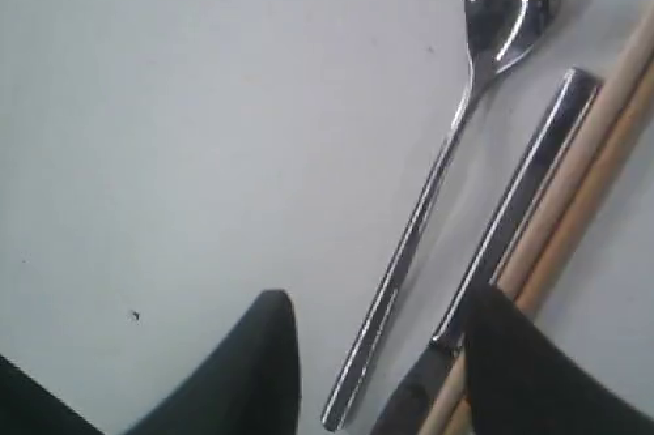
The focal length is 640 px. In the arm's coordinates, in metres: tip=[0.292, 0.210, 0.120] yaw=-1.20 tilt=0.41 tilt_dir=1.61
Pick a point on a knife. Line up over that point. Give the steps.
Knife: pixel (510, 218)
Spot straight below the gripper: (489, 223)
Error right in the picture: about 0.007 m
Error up in the picture: about 0.002 m
Picture right, in the arm's axes = (cos(yaw), sin(yaw)) = (cos(-1.20), sin(-1.20)) = (0.362, -0.932)
Picture up, in the arm's axes = (-sin(yaw), cos(yaw)) = (0.932, 0.362)
Move = error right * picture right + error up * picture up = 0.007 * (0.362, -0.932) + 0.002 * (0.932, 0.362) = (0.004, -0.006) m
Target = tip + move = (0.292, 0.210) + (0.004, -0.006) = (0.296, 0.204) m
Distance to move = sqrt(0.004^2 + (-0.006)^2) = 0.007 m
Lined up before the move (within 0.02 m)? 0.007 < 0.02, so yes
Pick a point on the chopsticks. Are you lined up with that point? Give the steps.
Chopsticks: pixel (612, 141)
Spot straight below the gripper: (489, 223)
Error right in the picture: about 0.038 m
Error up in the picture: about 0.032 m
Picture right, in the arm's axes = (cos(yaw), sin(yaw)) = (cos(-1.20), sin(-1.20)) = (0.362, -0.932)
Picture up, in the arm's axes = (-sin(yaw), cos(yaw)) = (0.932, 0.362)
Move = error right * picture right + error up * picture up = 0.038 * (0.362, -0.932) + 0.032 * (0.932, 0.362) = (0.044, -0.024) m
Target = tip + move = (0.292, 0.210) + (0.044, -0.024) = (0.336, 0.186) m
Distance to move = sqrt(0.044^2 + (-0.024)^2) = 0.050 m
Lined up (within 0.02 m)? 0.050 >= 0.02, so no
